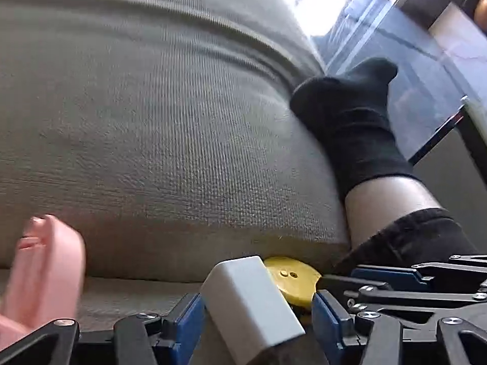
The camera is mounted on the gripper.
Which way does the grey sofa cushion near column 107, row 77 need to move relative to the camera to reach the pink phone holder near column 42, row 293, farther or closer?
A. farther
B. closer
B. closer
Going by the photo, to move the white charger block near column 253, row 318 to where the grey sofa cushion near column 107, row 77 is, would you go right or left?
A. right
B. left
B. left
Judging by the image, which way, down or up, should the pink phone holder near column 42, row 293 go to reach the grey sofa cushion near column 107, row 77?
A. up
B. down
A. up
The white charger block near column 253, row 318 is the target. Which way does the pink phone holder near column 42, row 293 have to move in the image to reach it, right or left?
A. left
B. right
B. right
Is the white charger block near column 253, row 318 too wide for a parallel gripper with a 0.6 inches stroke?
A. Yes
B. No
A. Yes
